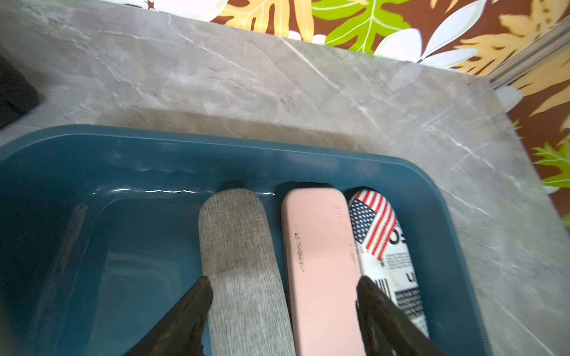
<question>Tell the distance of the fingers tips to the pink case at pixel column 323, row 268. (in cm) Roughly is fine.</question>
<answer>about 10 centimetres</answer>
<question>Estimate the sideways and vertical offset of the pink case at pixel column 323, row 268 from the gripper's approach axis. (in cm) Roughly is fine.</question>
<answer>4 centimetres to the right, 6 centimetres down</answer>
